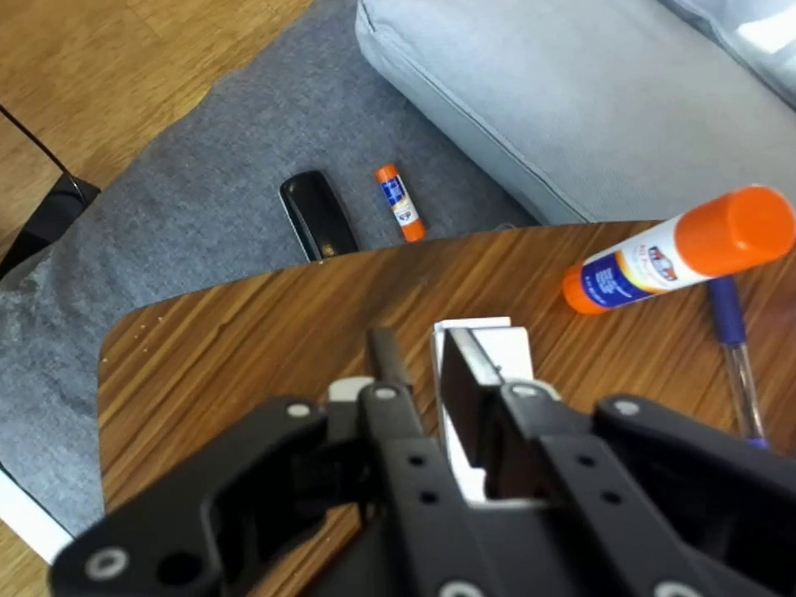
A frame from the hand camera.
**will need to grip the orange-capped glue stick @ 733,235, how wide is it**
2.6 centimeters or so.

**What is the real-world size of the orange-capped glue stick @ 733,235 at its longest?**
Looks like 10.2 centimeters.

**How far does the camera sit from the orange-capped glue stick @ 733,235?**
20.4 centimeters, roughly.

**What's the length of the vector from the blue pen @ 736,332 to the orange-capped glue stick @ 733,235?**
roughly 12.3 centimeters

